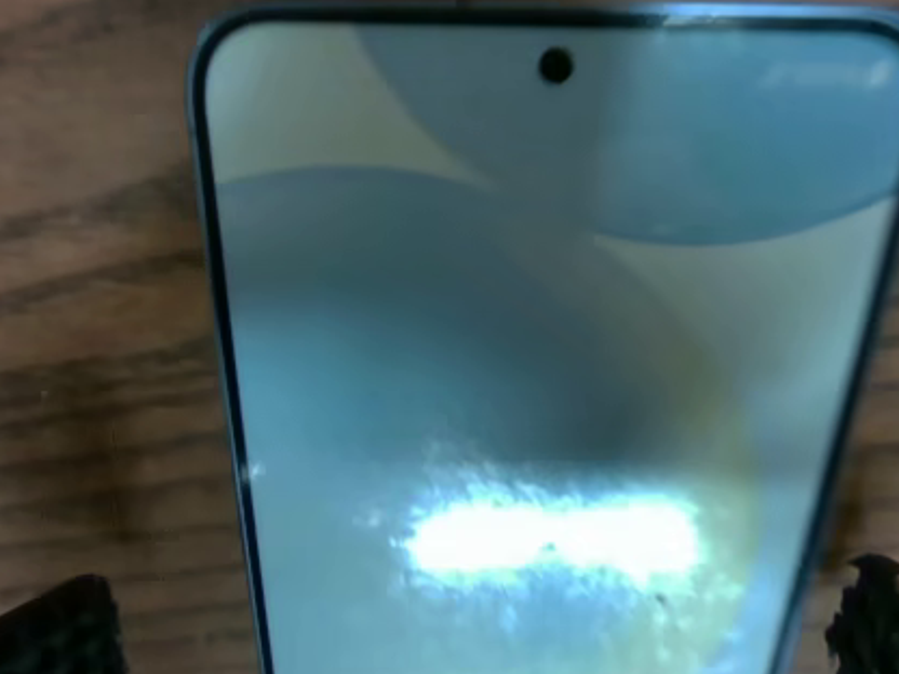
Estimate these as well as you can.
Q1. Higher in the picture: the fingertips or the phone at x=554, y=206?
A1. The phone at x=554, y=206.

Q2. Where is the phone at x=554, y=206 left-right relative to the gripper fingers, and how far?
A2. Right 1.1 cm.

